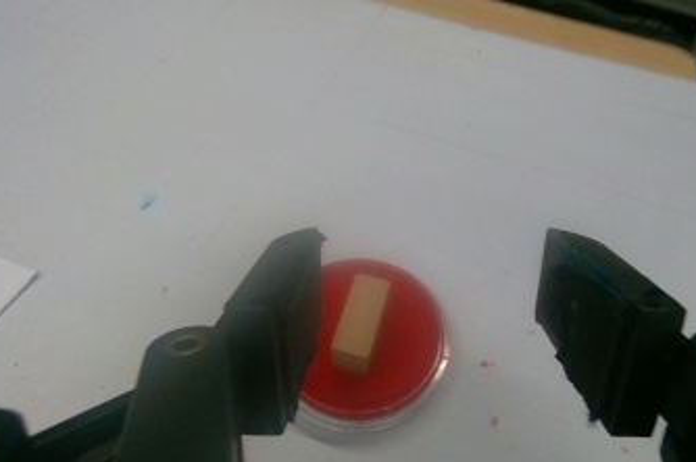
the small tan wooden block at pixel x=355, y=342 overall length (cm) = 3.8
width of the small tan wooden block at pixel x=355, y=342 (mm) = 16
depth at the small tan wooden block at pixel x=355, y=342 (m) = 0.172
